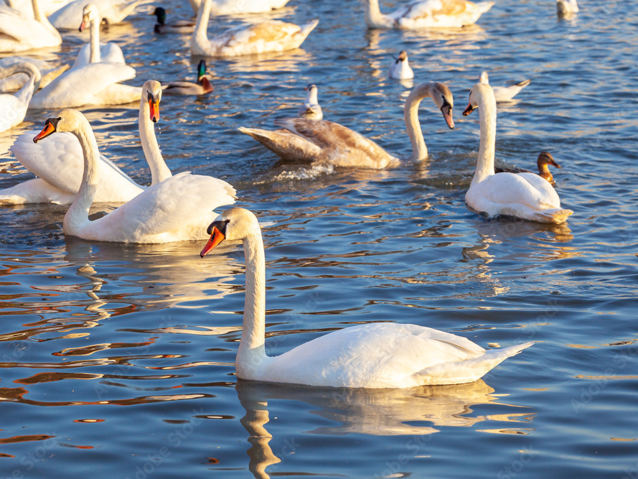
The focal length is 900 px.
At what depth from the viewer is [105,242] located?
8199 millimetres

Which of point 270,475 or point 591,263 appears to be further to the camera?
point 591,263

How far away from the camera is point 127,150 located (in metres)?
11.6

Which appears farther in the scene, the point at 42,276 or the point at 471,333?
the point at 42,276

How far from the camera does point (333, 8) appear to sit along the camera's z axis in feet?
72.8

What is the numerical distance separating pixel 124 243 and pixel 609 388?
4.60m

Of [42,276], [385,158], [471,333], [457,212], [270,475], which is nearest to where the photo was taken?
[270,475]

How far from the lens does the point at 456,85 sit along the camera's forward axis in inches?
561

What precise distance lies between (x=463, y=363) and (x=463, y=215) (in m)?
4.12

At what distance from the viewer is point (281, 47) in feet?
58.6

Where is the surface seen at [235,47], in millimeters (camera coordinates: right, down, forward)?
(-1630, -3766, 17559)

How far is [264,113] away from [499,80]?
4.05m

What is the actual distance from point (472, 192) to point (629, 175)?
6.52ft

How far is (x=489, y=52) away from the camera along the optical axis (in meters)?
16.9

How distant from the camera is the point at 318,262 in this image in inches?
298

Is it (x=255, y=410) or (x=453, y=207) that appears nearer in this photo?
(x=255, y=410)

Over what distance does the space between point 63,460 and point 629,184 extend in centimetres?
707

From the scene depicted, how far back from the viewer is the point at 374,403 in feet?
16.5

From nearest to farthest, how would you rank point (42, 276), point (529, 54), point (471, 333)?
point (471, 333) → point (42, 276) → point (529, 54)

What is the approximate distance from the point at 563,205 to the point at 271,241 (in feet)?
10.2

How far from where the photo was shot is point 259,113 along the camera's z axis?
13.1 m

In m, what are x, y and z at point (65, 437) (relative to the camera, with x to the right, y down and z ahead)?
(-1.34, 1.05, 4.73)

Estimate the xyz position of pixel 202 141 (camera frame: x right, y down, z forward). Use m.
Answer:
(-1.55, -1.29, 11.85)
